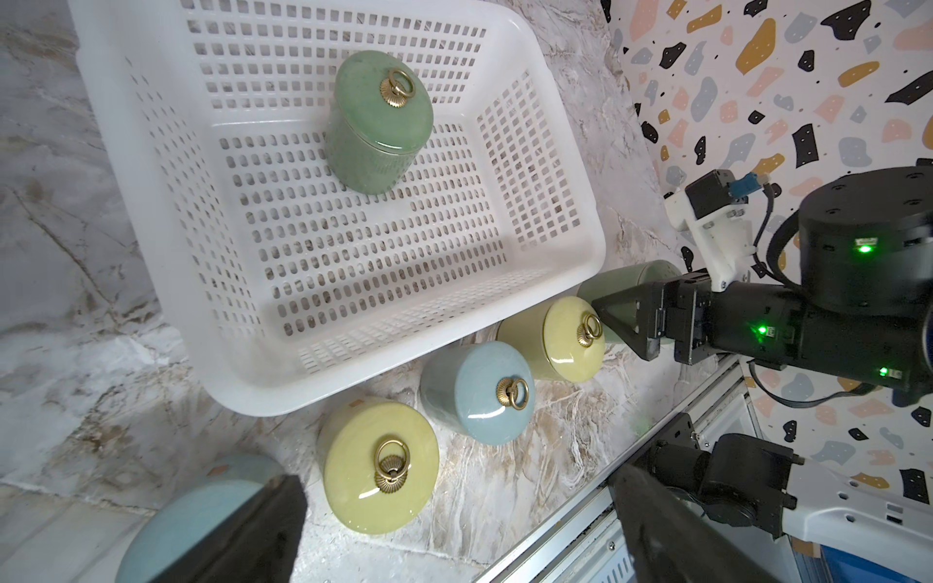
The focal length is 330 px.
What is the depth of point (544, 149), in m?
0.341
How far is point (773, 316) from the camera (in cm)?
23.6
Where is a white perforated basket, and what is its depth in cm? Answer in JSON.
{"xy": [316, 282], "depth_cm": 29.3}
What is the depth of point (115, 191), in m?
0.243
